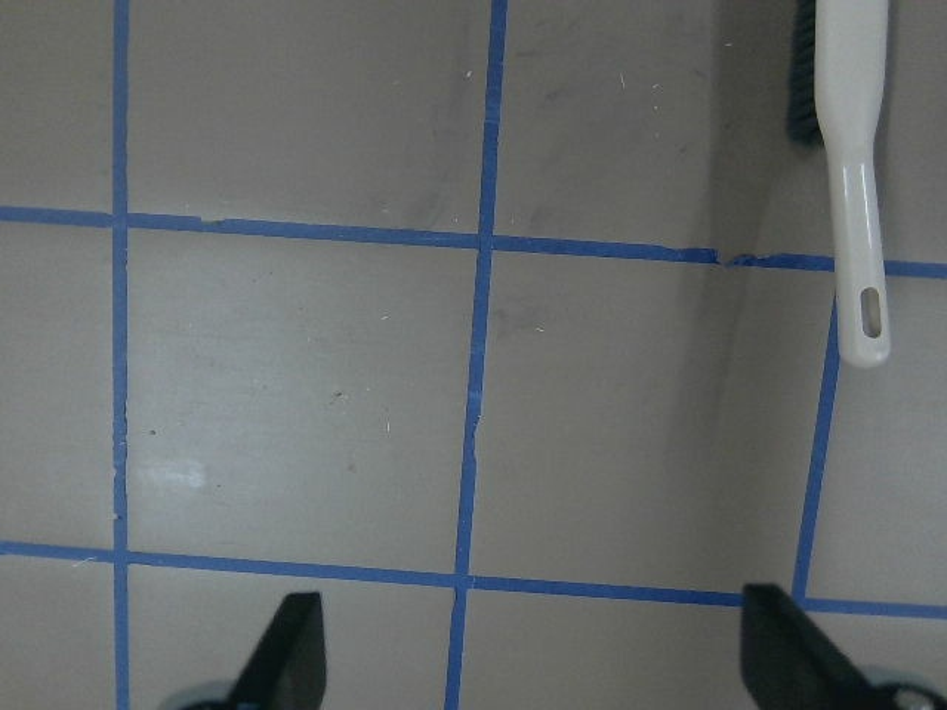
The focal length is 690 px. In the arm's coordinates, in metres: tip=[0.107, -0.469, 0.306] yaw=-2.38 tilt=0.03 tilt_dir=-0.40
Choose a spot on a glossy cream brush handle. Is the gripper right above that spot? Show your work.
Glossy cream brush handle: pixel (850, 25)
Spot straight below the gripper: (504, 408)
Gap right in the image ≈ 0.194 m
Gap up in the image ≈ 0.218 m
Image right, in the arm's axes = (cos(yaw), sin(yaw)) = (cos(-2.38), sin(-2.38)) = (-0.724, -0.690)
Image up, in the arm's axes = (-sin(yaw), cos(yaw)) = (0.690, -0.724)
Move = gap right · image right + gap up · image up = 0.194 · (-0.724, -0.690) + 0.218 · (0.690, -0.724) = (0.010, -0.292) m
Target = tip + move = (0.107, -0.469) + (0.010, -0.292) = (0.117, -0.761) m
Length of the move = √(0.010² + (-0.292)²) = 0.292 m
Lined up (within 0.02 m)? 0.292 ≥ 0.02, so no
